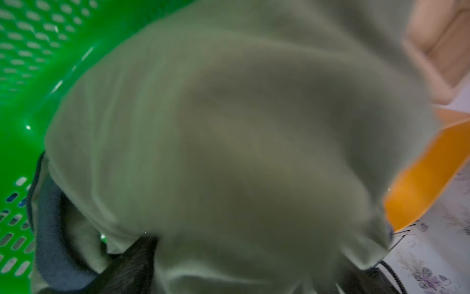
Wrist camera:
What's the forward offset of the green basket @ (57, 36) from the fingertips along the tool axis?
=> 57 mm
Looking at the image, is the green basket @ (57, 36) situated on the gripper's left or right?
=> left
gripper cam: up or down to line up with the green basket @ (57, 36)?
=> up
